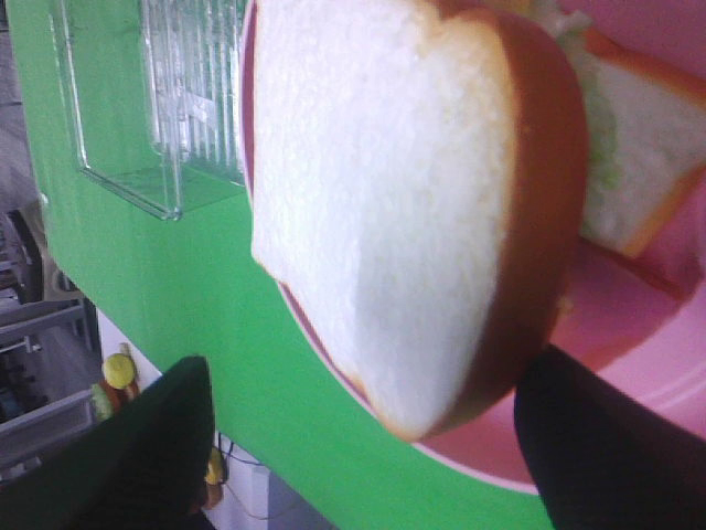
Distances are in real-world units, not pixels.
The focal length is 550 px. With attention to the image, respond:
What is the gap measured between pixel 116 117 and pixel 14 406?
4872mm

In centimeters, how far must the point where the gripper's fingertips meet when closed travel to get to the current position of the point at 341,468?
21.2

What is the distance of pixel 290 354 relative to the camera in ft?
1.05

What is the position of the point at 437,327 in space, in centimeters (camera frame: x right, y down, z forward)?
(1.8, 1.8, 11.7)

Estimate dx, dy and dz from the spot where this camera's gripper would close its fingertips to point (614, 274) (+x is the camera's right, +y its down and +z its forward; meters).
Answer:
(0.067, -0.024, 0.023)

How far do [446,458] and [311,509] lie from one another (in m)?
0.19

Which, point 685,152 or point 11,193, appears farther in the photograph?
point 11,193

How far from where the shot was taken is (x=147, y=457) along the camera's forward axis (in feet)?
0.29

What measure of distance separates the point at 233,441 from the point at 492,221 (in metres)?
0.36

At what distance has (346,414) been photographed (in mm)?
293

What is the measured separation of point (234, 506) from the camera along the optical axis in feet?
3.50

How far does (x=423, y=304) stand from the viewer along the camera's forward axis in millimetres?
121

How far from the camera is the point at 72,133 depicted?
345mm

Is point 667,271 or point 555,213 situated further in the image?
point 667,271

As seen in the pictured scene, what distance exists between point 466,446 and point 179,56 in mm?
263

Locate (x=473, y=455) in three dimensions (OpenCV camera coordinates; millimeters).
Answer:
(42, 73, 192)

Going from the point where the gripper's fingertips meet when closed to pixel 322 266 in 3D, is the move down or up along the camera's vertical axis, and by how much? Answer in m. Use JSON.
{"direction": "up", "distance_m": 0.025}

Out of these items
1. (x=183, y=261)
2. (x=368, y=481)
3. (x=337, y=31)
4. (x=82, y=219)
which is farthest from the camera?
(x=82, y=219)

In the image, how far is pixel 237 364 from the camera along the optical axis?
1.224ft

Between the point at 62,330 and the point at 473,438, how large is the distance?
3.85m

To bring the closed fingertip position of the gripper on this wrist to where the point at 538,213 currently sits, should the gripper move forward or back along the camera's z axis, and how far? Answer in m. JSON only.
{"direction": "back", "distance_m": 0.022}

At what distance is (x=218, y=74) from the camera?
29.7 cm

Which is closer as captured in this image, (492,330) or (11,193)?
(492,330)

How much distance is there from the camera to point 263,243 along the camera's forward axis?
0.21m

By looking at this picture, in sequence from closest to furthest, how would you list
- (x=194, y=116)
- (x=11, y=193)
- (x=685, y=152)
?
(x=685, y=152)
(x=194, y=116)
(x=11, y=193)

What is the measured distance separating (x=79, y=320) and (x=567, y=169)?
11.419ft

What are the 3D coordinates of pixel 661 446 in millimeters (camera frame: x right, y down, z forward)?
(43, 28, 77)
